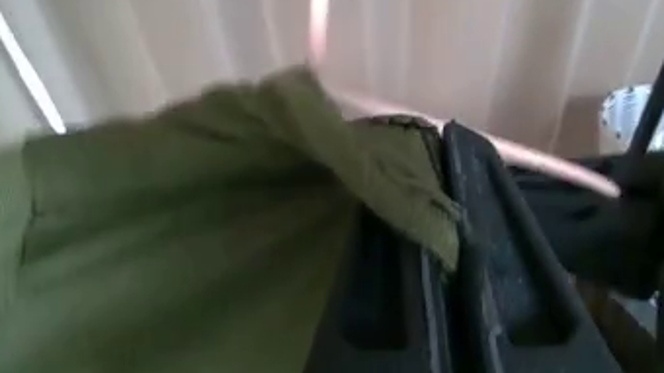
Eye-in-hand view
Which of the spot at (x=131, y=51) or the spot at (x=577, y=98) is the shorter distance from the camera? spot at (x=131, y=51)
Not the pixel distance, the real one: how far is the spot at (x=407, y=38) from the spot at (x=131, y=51), in centimetres? 36.4
the spot at (x=139, y=20) or the spot at (x=354, y=16) nearer to camera spot at (x=139, y=20)
So is the spot at (x=407, y=38) further from the camera than 100 centimeters, would you say? Nope.
